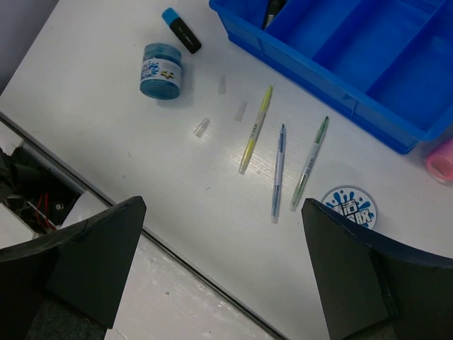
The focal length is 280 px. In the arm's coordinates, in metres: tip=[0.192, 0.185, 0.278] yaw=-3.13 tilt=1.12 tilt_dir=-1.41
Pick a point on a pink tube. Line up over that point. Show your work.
Pink tube: pixel (440, 159)
Spot straight below the gripper: (285, 222)
Offset right in the image: about 0.187 m
Offset up in the image: about 0.068 m
Image right, in the arm's axes = (cos(yaw), sin(yaw)) = (cos(-3.13), sin(-3.13)) = (-1.000, -0.012)
Image up, in the arm's axes = (-sin(yaw), cos(yaw)) = (0.012, -1.000)
Move = offset right * image right + offset up * image up = 0.187 * (-1.000, -0.012) + 0.068 * (0.012, -1.000) = (-0.186, -0.070) m
Target = tip + move = (0.192, 0.185) + (-0.186, -0.070) = (0.006, 0.115) m
Distance to move = sqrt((-0.186)^2 + (-0.070)^2) = 0.199 m
Already lined up (within 0.02 m)? 0.199 >= 0.02, so no
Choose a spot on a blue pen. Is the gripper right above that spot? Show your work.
Blue pen: pixel (279, 172)
Spot straight below the gripper: (285, 222)
Offset right in the image: about -0.005 m
Offset up in the image: about 0.071 m
Image right, in the arm's axes = (cos(yaw), sin(yaw)) = (cos(-3.13), sin(-3.13)) = (-1.000, -0.012)
Image up, in the arm's axes = (-sin(yaw), cos(yaw)) = (0.012, -1.000)
Move = offset right * image right + offset up * image up = -0.005 * (-1.000, -0.012) + 0.071 * (0.012, -1.000) = (0.006, -0.071) m
Target = tip + move = (0.192, 0.185) + (0.006, -0.071) = (0.198, 0.114) m
Distance to move = sqrt(0.006^2 + (-0.071)^2) = 0.071 m
Lined up (within 0.02 m)? 0.071 >= 0.02, so no
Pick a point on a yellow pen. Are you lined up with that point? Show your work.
Yellow pen: pixel (255, 129)
Spot straight below the gripper: (285, 222)
Offset right in the image: about -0.039 m
Offset up in the image: about 0.139 m
Image right, in the arm's axes = (cos(yaw), sin(yaw)) = (cos(-3.13), sin(-3.13)) = (-1.000, -0.012)
Image up, in the arm's axes = (-sin(yaw), cos(yaw)) = (0.012, -1.000)
Move = offset right * image right + offset up * image up = -0.039 * (-1.000, -0.012) + 0.139 * (0.012, -1.000) = (0.041, -0.139) m
Target = tip + move = (0.192, 0.185) + (0.041, -0.139) = (0.233, 0.046) m
Distance to move = sqrt(0.041^2 + (-0.139)^2) = 0.145 m
Lined up (within 0.02 m)? 0.145 >= 0.02, so no
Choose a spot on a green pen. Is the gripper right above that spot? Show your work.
Green pen: pixel (311, 161)
Spot straight below the gripper: (285, 222)
Offset right in the image: about 0.040 m
Offset up in the image: about 0.084 m
Image right, in the arm's axes = (cos(yaw), sin(yaw)) = (cos(-3.13), sin(-3.13)) = (-1.000, -0.012)
Image up, in the arm's axes = (-sin(yaw), cos(yaw)) = (0.012, -1.000)
Move = offset right * image right + offset up * image up = 0.040 * (-1.000, -0.012) + 0.084 * (0.012, -1.000) = (-0.039, -0.084) m
Target = tip + move = (0.192, 0.185) + (-0.039, -0.084) = (0.153, 0.101) m
Distance to move = sqrt((-0.039)^2 + (-0.084)^2) = 0.093 m
Lined up (within 0.02 m)? 0.093 >= 0.02, so no
